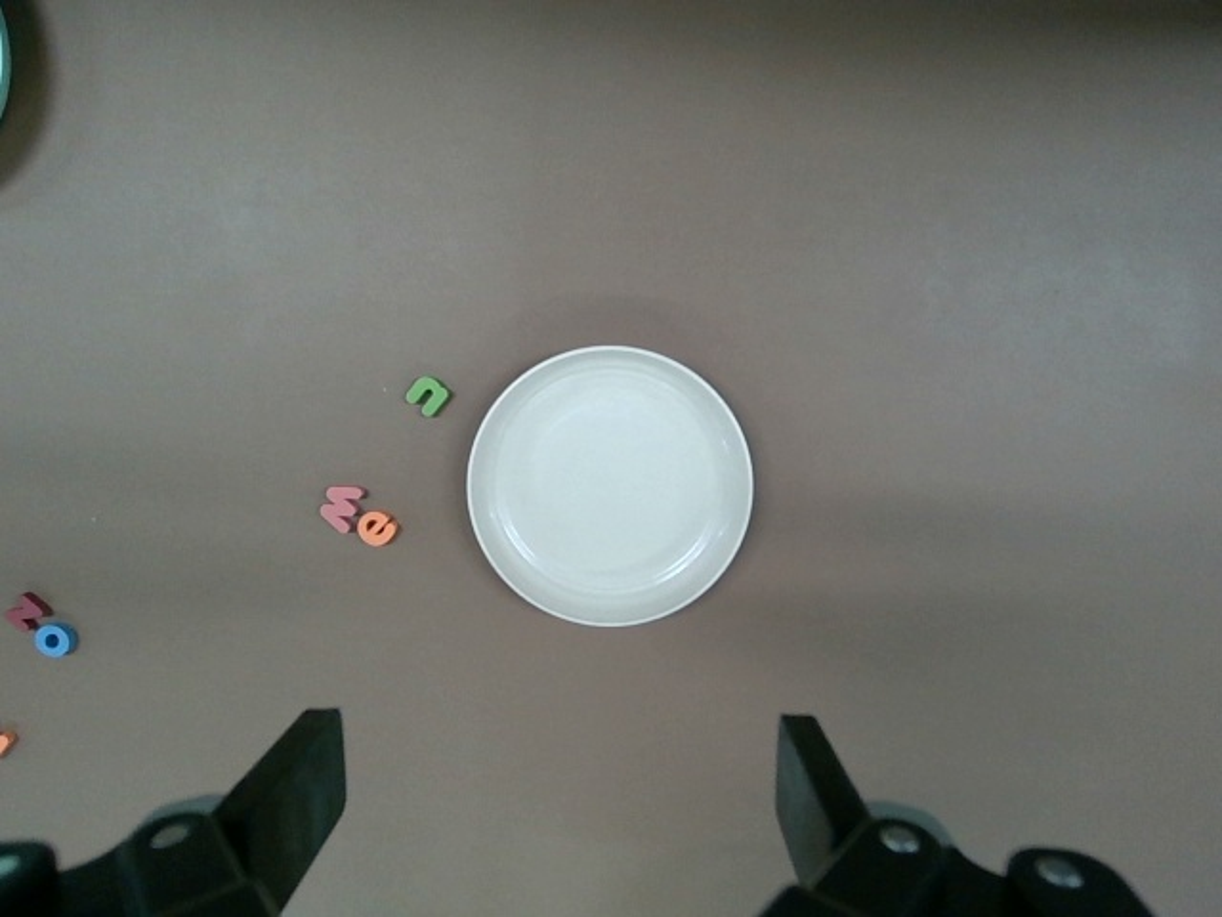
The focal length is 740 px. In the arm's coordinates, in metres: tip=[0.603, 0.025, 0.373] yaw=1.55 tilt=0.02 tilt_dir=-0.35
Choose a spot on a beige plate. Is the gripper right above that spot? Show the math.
Beige plate: pixel (608, 484)
Spot straight below the gripper: (598, 477)
Offset right in the image ≈ 0.007 m
Offset up in the image ≈ -0.005 m
Image right, in the arm's axes = (cos(yaw), sin(yaw)) = (cos(1.55), sin(1.55)) = (0.021, 1.000)
Image up, in the arm's axes = (-sin(yaw), cos(yaw)) = (-1.000, 0.021)
Move = offset right · image right + offset up · image up = 0.007 · (0.021, 1.000) + (-0.005) · (-1.000, 0.021) = (0.005, 0.007) m
New position = tip + move = (0.603, 0.025) + (0.005, 0.007) = (0.608, 0.032) m
Distance to move = √(0.005² + 0.007²) = 0.009 m
Lined up (within 0.02 m)? 0.009 < 0.02, so yes
